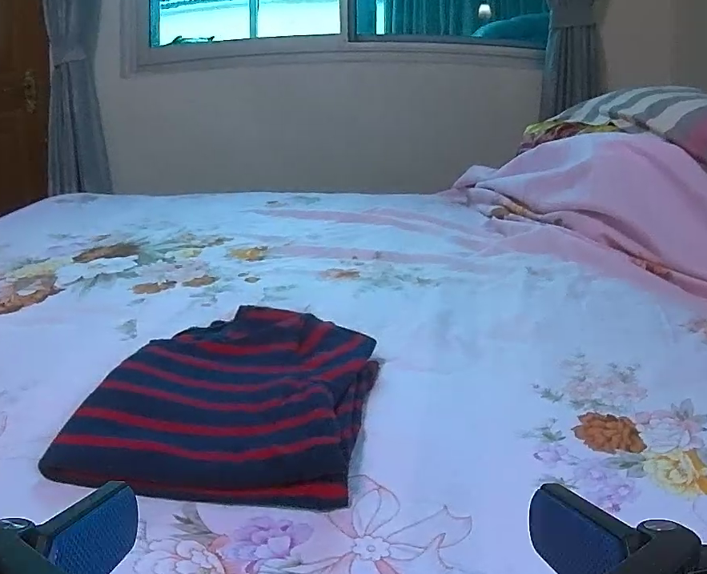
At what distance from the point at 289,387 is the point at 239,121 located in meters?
1.905

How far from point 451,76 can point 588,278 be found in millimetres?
1467

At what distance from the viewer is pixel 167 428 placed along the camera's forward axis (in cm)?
41.2

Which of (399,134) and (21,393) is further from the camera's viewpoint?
(399,134)

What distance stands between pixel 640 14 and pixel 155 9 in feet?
6.173

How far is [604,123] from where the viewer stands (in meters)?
1.111

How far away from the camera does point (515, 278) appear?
798mm

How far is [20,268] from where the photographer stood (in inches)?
35.54

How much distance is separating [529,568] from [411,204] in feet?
3.562

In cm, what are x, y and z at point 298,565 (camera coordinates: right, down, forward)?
(-3.1, 15.8, 31.3)

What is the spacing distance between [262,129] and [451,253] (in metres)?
1.448

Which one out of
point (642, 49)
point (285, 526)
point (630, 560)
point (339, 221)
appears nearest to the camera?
point (630, 560)

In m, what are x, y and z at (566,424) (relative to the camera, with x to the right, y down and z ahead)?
(0.175, 0.110, 0.458)

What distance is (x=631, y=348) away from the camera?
606 mm

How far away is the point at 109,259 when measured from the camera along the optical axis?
92.7 centimetres

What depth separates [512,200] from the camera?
1.112 meters

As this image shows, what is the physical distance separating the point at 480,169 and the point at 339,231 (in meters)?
0.431

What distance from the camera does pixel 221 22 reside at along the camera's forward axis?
2.182 meters

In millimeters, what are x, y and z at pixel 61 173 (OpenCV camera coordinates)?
(-1131, -466, 2109)

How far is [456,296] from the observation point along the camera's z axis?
73.6 cm

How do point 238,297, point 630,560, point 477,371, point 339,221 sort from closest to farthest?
point 630,560 → point 477,371 → point 238,297 → point 339,221

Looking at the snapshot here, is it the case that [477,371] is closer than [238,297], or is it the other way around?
[477,371]

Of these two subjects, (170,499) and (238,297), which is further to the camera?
(238,297)
